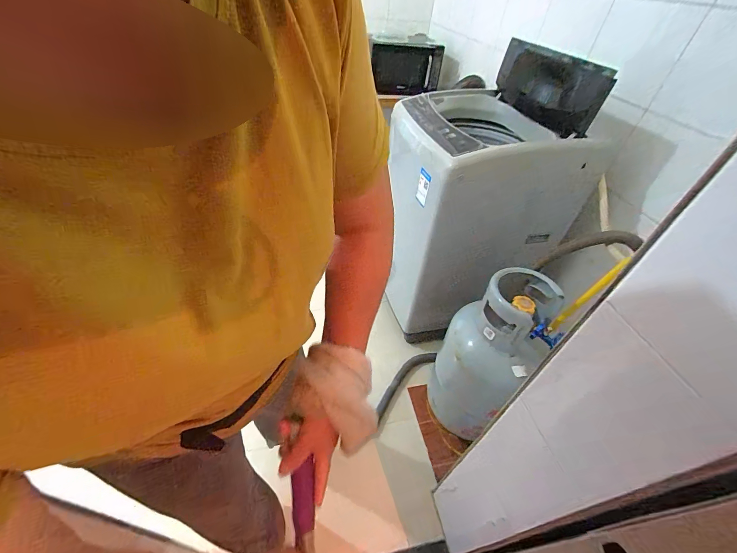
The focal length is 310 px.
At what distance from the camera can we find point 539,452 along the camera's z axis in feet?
2.305

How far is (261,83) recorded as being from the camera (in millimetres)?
168

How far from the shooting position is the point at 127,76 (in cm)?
14.2

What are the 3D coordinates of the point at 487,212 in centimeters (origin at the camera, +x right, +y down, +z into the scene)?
(46.2, -24.8, 121.6)

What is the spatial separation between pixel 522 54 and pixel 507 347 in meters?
1.027

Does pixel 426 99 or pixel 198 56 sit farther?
pixel 426 99

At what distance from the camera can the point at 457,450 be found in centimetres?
110.3

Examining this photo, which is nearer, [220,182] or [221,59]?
[221,59]

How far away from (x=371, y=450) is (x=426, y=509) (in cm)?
25.2

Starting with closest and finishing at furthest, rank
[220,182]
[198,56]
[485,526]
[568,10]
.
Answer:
[198,56] → [220,182] → [485,526] → [568,10]

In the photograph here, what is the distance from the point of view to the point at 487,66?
5.543 feet

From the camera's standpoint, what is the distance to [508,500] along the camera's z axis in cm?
78.0

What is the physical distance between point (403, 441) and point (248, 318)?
1147 millimetres

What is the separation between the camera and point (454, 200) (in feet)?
4.281

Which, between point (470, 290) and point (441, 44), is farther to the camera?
point (441, 44)

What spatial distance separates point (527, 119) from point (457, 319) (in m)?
0.747

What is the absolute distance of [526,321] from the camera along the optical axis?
735mm

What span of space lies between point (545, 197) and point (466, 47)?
129.9cm

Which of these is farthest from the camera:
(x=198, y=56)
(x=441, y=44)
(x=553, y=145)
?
(x=441, y=44)

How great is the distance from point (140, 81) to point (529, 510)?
97.6 cm

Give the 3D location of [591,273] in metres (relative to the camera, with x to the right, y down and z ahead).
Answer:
(0.636, -0.007, 0.894)

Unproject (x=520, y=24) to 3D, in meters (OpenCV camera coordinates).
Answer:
(0.725, -1.201, 1.496)

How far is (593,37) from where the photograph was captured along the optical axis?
1.191 m
